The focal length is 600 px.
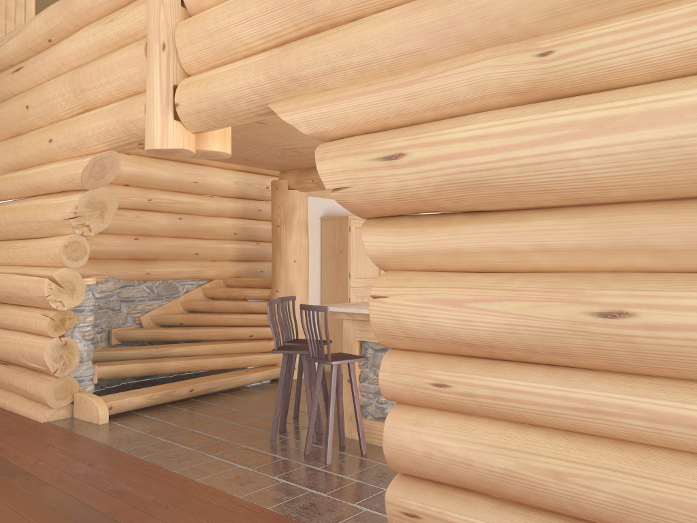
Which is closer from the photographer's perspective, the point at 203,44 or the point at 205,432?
the point at 203,44

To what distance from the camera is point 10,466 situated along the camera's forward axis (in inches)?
195

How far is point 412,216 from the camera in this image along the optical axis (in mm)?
3533

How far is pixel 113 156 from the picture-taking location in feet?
19.2

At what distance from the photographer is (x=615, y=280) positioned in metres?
2.68

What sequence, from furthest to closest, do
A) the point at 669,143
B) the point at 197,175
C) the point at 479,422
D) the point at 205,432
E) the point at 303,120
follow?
the point at 197,175 > the point at 205,432 > the point at 303,120 > the point at 479,422 > the point at 669,143

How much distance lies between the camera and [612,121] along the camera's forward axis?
2.58 metres

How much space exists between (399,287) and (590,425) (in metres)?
1.19

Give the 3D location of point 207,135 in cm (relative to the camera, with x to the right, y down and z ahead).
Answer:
(-120, -108, 516)

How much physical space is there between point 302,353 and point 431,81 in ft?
10.2

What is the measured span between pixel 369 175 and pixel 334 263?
5895 millimetres

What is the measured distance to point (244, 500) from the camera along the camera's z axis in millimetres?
4261

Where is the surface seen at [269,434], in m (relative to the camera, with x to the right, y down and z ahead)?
(-0.78, 1.69, 5.92)

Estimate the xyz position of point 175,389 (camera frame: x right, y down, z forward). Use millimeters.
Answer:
(-2032, 1503, 7107)

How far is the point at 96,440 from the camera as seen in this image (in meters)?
5.68

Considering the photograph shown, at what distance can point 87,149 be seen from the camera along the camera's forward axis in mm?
5956

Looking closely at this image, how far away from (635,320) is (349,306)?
143 inches

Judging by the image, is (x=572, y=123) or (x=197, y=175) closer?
(x=572, y=123)

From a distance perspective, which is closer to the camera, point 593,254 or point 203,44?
point 593,254

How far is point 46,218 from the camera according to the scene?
6.56 metres

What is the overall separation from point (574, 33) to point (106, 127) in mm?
4272

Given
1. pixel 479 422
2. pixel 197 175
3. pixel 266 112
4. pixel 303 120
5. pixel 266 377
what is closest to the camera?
pixel 479 422

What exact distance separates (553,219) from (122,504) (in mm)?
3414
